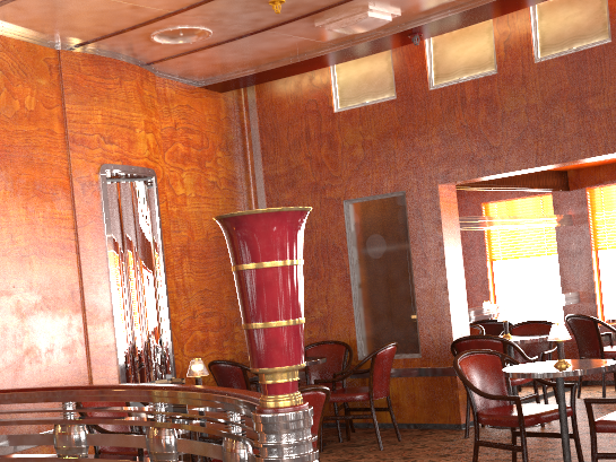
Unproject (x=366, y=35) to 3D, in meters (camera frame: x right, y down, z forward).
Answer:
(0.45, -1.51, 7.87)

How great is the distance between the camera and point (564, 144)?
760 cm

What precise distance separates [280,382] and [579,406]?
19.4ft

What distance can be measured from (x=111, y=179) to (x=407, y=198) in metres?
2.52

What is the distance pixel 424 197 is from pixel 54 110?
3170 mm

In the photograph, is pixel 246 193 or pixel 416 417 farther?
pixel 246 193

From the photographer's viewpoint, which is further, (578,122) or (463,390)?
(463,390)

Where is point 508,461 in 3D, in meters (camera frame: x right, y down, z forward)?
(1.36, 1.57, 6.76)

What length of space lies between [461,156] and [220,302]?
2.43 m

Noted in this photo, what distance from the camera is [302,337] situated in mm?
3859

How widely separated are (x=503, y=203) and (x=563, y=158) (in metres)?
1.94

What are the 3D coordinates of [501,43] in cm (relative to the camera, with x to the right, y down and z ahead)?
(151, -146, 798)

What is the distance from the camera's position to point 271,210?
3739 millimetres

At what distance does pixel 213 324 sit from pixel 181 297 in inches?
21.2

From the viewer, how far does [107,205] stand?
730cm

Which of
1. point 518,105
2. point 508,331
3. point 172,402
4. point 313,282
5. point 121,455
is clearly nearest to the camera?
point 172,402

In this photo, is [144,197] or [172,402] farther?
[144,197]

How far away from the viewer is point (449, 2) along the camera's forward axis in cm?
718

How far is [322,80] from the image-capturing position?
29.9 ft

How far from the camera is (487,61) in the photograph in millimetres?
8103

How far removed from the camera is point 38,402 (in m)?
5.90

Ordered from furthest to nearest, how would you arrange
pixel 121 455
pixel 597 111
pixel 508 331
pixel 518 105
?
pixel 508 331 > pixel 518 105 > pixel 597 111 > pixel 121 455

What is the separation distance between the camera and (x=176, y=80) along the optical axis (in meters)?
8.56
